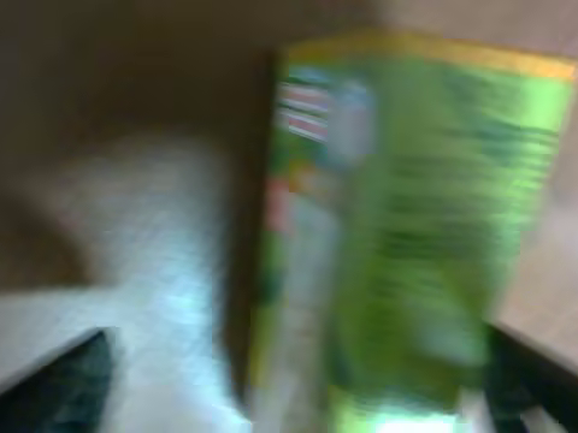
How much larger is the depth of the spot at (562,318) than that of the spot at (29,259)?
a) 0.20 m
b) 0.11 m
b
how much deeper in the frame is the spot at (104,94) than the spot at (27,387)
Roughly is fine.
0.03 m
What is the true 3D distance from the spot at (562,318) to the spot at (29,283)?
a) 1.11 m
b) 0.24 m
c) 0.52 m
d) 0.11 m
b
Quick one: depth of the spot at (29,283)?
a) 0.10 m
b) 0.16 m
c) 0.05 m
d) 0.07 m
a
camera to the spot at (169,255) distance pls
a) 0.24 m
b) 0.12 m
b
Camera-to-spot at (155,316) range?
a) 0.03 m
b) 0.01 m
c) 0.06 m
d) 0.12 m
d
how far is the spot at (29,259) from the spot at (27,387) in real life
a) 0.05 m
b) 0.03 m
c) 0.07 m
a
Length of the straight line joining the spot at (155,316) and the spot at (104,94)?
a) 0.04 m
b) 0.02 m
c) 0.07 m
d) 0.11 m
c
